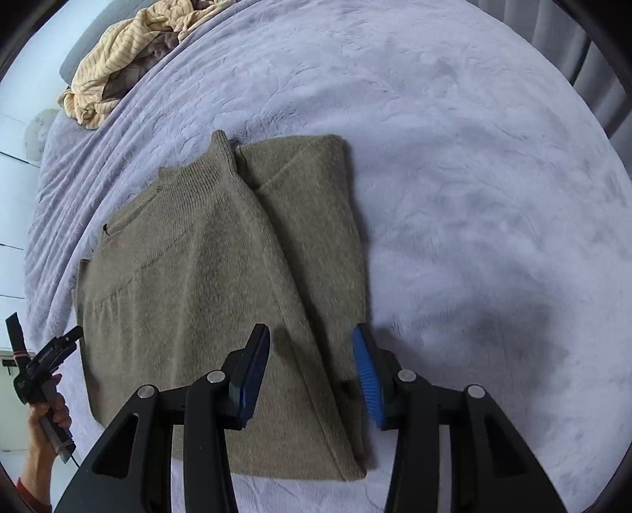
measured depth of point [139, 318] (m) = 0.18
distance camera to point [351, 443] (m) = 0.11
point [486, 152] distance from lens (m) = 0.12
